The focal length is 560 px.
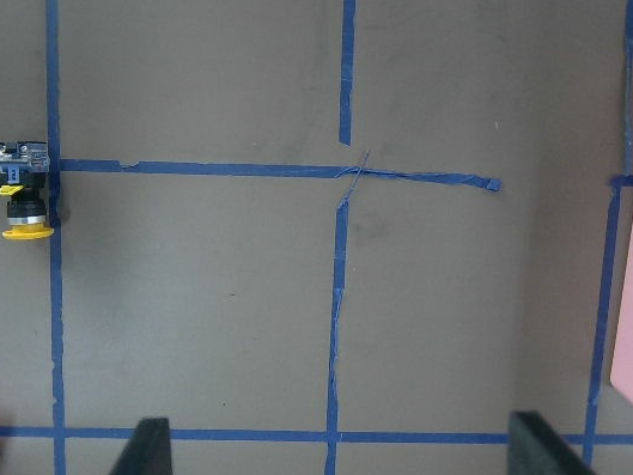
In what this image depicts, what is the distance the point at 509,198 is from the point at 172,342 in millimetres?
317

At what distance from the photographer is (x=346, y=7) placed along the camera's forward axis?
1.489 feet

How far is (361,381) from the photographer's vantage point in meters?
0.498

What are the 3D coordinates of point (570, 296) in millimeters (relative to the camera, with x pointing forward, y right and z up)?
(500, 223, -52)

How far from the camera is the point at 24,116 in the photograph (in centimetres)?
44.9

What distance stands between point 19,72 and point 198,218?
0.188m

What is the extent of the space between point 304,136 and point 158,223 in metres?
0.144

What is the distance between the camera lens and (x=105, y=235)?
0.466 metres

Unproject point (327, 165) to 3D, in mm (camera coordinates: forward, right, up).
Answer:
(470, 9, 61)

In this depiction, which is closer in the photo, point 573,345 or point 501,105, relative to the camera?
point 501,105

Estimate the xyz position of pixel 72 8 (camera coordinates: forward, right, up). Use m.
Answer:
(0.439, -0.198, 0.186)

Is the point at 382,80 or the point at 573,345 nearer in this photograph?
the point at 382,80

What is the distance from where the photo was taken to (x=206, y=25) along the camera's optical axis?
0.448 metres

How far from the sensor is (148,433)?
0.134 metres

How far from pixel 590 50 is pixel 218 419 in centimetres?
45.0

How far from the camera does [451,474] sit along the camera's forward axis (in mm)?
515

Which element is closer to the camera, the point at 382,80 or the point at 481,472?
the point at 382,80

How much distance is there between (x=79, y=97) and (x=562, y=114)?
406mm

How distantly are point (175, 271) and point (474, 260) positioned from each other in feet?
0.850

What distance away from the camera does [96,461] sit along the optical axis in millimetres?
491

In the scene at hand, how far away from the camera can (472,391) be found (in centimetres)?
50.5
